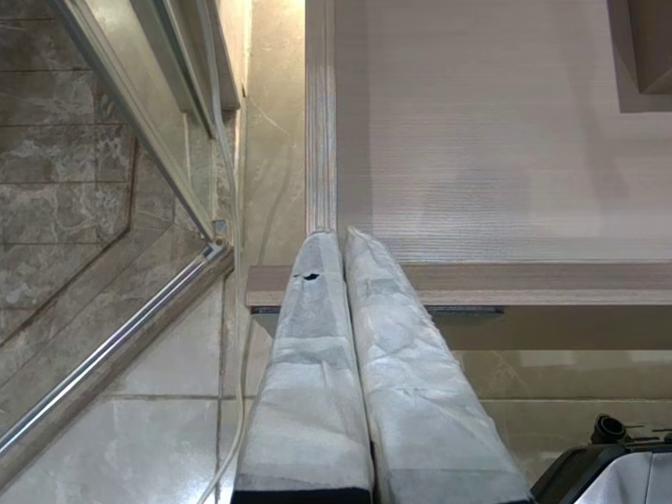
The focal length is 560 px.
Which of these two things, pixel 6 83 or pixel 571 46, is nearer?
pixel 571 46

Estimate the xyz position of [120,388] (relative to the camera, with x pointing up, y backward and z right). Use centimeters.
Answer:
(-14.2, -56.3, -22.6)

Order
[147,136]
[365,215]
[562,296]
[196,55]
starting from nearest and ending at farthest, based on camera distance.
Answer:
[562,296] < [147,136] < [365,215] < [196,55]

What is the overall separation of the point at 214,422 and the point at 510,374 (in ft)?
1.02

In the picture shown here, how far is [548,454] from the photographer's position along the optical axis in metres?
0.57

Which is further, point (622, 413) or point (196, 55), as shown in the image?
point (622, 413)

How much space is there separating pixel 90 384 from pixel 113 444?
6.6 cm

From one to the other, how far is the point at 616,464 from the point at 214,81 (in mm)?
439

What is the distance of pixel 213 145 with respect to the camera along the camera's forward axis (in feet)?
1.99

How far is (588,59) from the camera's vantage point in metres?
0.42

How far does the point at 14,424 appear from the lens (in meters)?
0.52

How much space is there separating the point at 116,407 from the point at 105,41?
0.41 meters

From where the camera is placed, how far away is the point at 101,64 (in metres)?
0.27

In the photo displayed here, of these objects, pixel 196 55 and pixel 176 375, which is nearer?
pixel 196 55

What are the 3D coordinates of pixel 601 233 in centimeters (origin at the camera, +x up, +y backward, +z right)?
(1.2, -38.3, 17.3)

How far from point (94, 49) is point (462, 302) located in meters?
0.20

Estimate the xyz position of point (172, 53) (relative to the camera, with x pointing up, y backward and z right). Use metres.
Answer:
(0.159, -0.446, -0.132)

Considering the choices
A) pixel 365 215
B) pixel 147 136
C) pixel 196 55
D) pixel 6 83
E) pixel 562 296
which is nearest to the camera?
pixel 562 296

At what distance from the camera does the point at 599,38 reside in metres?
0.42

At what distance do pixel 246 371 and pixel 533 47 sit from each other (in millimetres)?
392

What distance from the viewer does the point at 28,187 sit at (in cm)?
60.0

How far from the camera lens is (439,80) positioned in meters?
0.41

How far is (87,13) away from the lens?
0.24 metres
